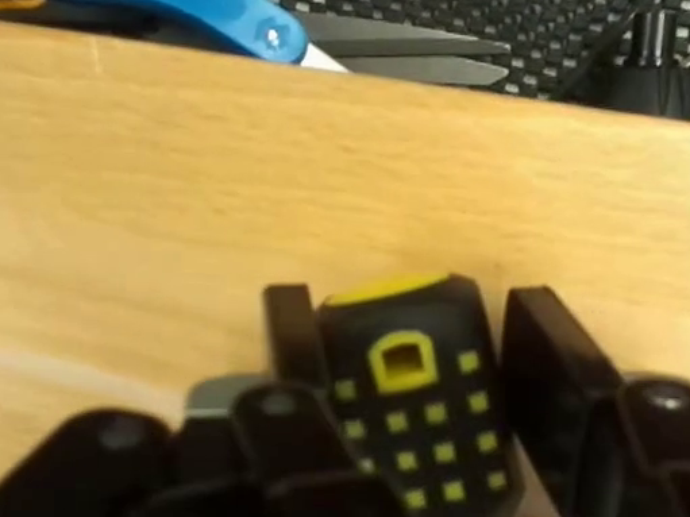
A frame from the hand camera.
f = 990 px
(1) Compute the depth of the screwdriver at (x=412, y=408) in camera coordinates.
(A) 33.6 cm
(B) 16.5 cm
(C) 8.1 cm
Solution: (B) 16.5 cm
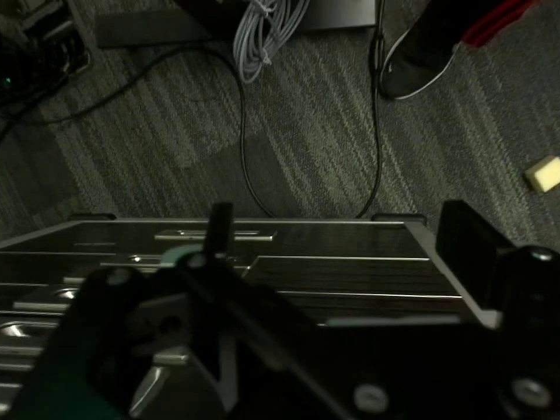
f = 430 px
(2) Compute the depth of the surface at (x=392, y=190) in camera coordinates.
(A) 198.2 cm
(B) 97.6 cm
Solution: (B) 97.6 cm
